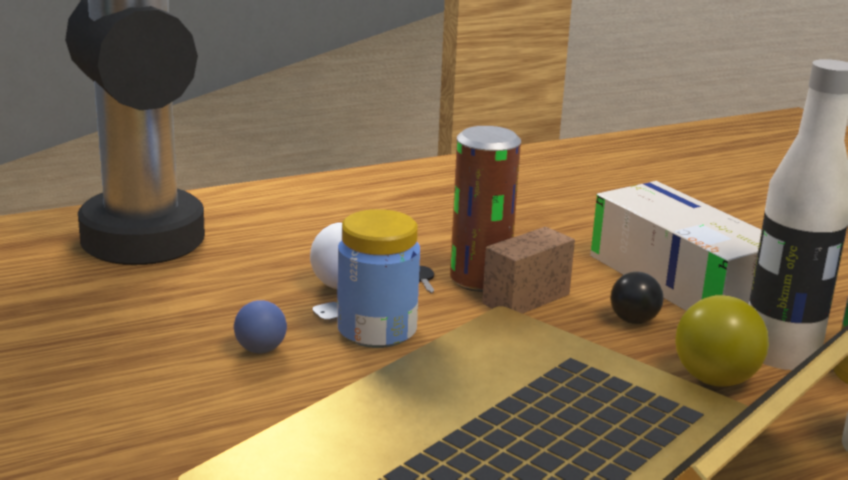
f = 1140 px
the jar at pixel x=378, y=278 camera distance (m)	0.851
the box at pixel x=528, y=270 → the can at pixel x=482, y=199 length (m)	0.070
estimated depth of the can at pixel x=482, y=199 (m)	0.939
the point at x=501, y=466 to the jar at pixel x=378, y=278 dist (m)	0.191
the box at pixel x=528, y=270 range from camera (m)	0.928
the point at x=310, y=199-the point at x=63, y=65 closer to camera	point at x=310, y=199
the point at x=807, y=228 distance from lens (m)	0.829
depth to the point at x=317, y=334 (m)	0.898
